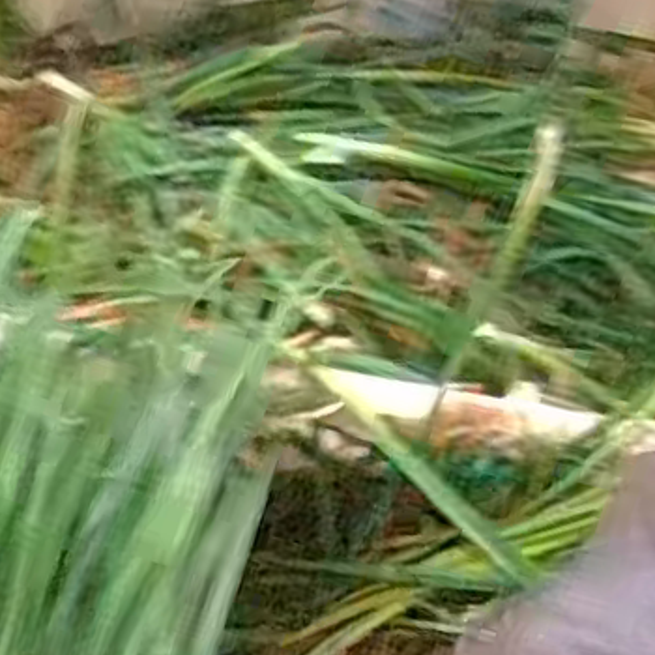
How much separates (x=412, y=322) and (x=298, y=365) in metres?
0.163

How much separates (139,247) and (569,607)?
487mm

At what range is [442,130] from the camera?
840 millimetres

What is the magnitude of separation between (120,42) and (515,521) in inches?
22.22

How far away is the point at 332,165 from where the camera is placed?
31.47 inches

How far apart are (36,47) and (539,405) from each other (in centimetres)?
57.5

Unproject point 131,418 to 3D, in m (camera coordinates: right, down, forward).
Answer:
(-0.083, 0.039, 0.484)

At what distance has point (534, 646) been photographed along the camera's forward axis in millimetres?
340

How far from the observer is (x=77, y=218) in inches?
31.28

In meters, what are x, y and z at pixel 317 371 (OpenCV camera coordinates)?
(-0.006, 0.023, 0.594)

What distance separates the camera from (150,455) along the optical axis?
47.7 cm

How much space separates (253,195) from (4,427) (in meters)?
0.348

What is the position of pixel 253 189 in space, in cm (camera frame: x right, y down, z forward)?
(-5.0, -9.0, 78.1)

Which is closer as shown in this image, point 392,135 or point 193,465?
point 193,465

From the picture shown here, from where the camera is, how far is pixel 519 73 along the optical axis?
0.895 m

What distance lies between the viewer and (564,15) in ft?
3.027

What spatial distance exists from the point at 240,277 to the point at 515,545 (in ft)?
0.866

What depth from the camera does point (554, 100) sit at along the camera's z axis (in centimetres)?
88.5

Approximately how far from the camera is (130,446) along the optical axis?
47.5 cm
